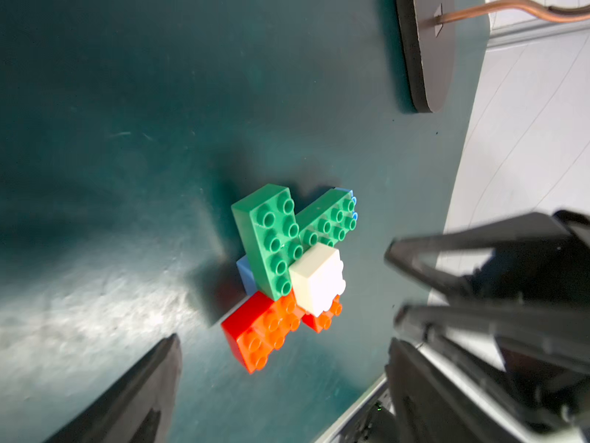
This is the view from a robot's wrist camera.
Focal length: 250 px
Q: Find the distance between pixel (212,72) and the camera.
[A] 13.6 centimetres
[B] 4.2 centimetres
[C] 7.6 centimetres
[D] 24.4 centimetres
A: A
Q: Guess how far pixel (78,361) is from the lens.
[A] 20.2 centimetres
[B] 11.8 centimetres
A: B
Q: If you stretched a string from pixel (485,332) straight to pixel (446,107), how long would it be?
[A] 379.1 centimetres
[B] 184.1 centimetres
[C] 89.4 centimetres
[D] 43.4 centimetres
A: D
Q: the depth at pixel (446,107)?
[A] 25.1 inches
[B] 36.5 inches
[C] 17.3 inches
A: C
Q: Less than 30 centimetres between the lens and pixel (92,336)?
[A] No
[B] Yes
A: B
